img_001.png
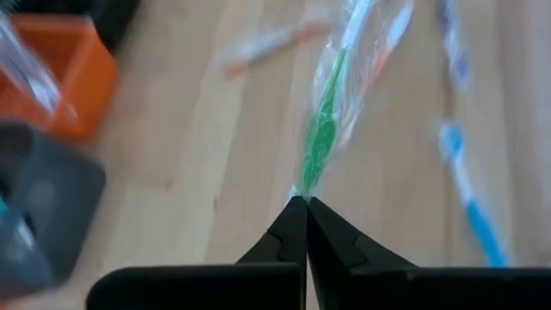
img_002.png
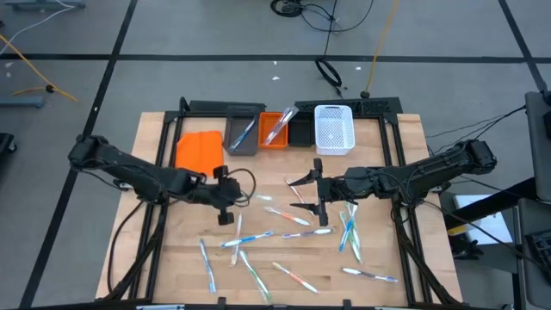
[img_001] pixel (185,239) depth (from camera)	0.241 metres.
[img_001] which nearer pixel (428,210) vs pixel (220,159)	Pixel (428,210).
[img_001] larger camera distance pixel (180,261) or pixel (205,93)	Pixel (205,93).
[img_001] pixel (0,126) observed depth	0.213 metres.
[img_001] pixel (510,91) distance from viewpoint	0.240 metres.
